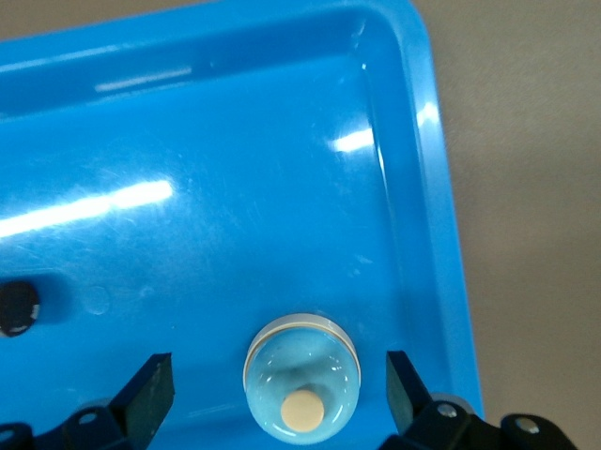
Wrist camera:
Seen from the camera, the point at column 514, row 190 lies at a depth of 20 cm.
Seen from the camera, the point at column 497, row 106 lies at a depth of 20 cm.
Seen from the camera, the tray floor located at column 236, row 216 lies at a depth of 20 cm.
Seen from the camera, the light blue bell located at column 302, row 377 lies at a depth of 18 cm.
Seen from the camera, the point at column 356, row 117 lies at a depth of 20 cm.
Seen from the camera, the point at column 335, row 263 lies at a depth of 21 cm.
